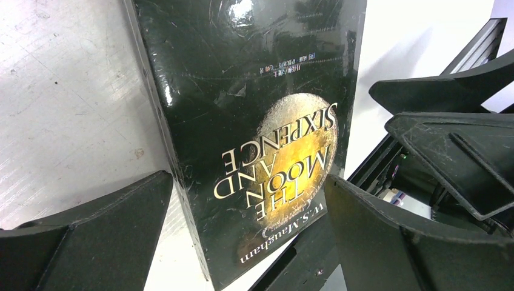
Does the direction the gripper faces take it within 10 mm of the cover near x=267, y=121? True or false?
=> False.
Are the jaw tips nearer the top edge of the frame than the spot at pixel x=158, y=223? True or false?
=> True.
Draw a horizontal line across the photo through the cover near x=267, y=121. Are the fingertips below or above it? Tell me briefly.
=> The fingertips appear below the cover near x=267, y=121 in the photo.
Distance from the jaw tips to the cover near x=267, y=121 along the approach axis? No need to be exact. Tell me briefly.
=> The cover near x=267, y=121: 29 mm.
